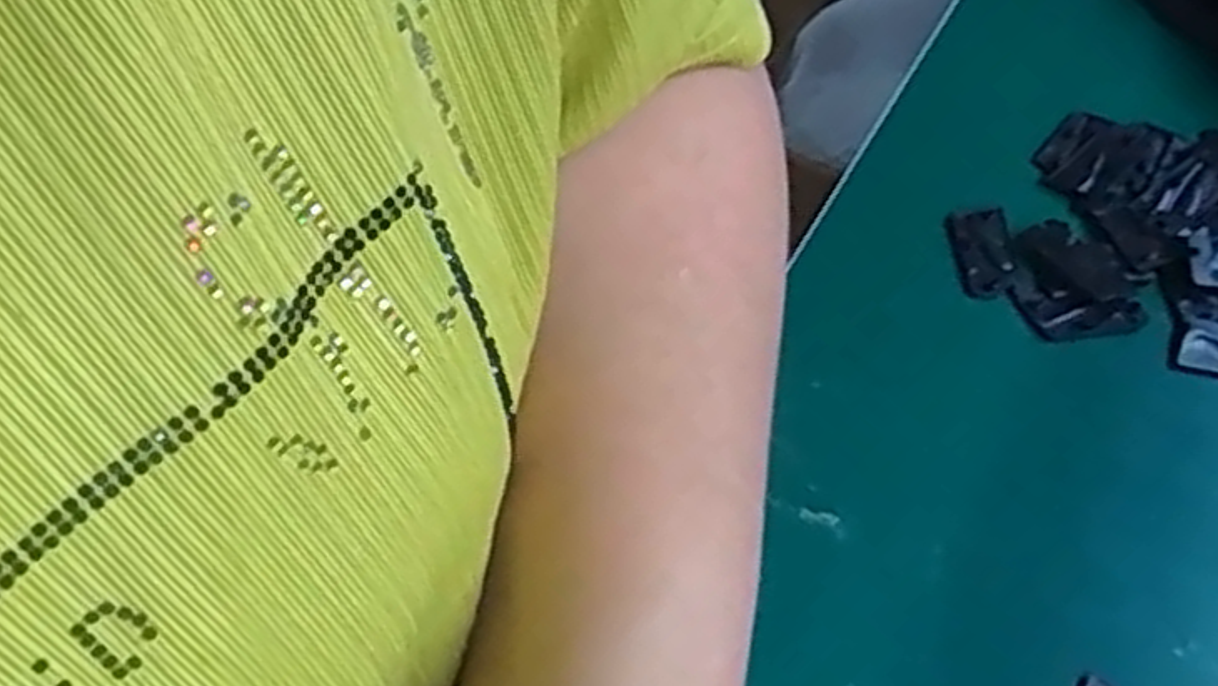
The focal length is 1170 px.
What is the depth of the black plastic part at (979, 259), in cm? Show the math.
Edge pixels: (972, 210), (992, 298)
Real size ~ 2.7 cm
Size in the image = sqrt((992 - 972)**2 + (298 - 210)**2) = 90 px
Distance from the camera = focal length * real size / size in the image = 1170 * 2.7 / 90 = 35.1 cm
